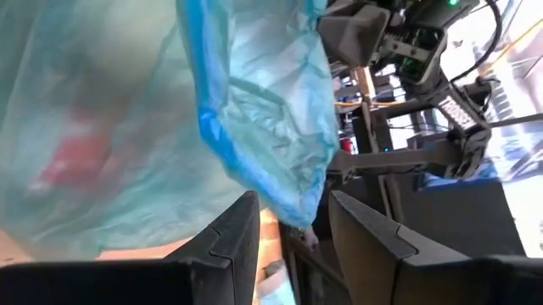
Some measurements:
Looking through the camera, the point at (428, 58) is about 28.4 cm away.
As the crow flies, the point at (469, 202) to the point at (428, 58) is 230.6 cm.
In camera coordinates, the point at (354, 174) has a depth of 57.2 cm.
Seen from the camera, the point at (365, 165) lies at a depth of 54.8 cm.
